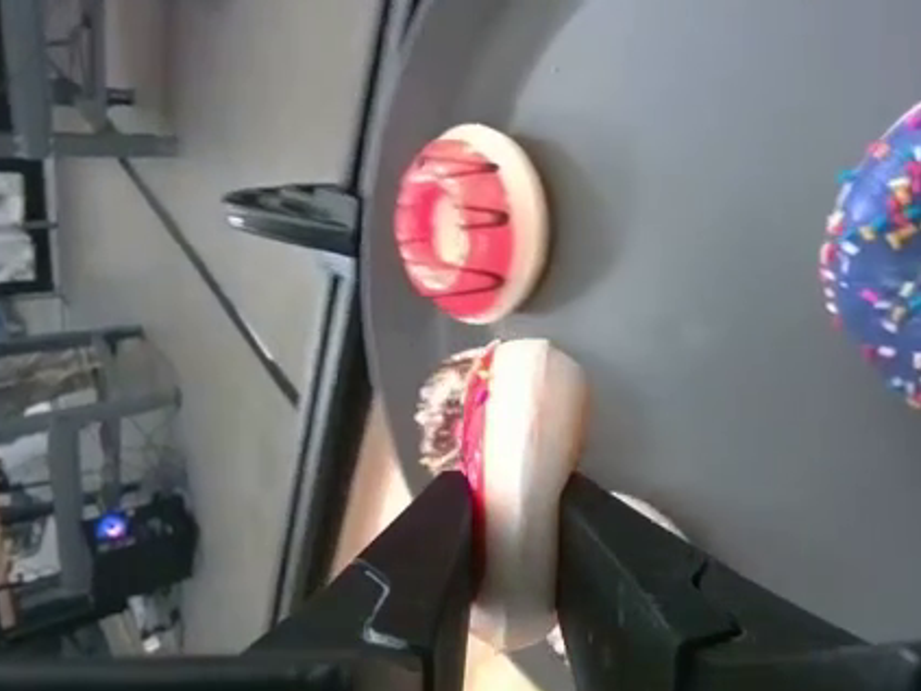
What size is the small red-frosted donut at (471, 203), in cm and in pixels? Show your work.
True size ≈ 4.9 cm
Edge pixels: (471, 125), (471, 321)
Size in the image = 321 − 125 = 196 px
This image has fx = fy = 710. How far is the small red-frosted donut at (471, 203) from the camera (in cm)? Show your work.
Distance = focal length × true size / size in the image = 710 × 4.9 / 196 = 17.8 cm
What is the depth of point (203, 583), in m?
3.764
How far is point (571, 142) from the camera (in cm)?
16.3
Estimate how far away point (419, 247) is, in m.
0.193
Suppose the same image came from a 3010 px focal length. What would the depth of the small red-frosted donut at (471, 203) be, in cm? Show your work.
Distance = focal length × true size / size in the image = 3010 × 4.9 / 196 = 75.3 cm
